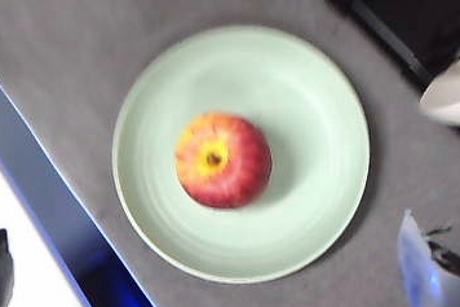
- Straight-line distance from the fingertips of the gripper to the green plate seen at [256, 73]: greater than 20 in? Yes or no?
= No
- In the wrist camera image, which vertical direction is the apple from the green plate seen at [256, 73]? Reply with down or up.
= down
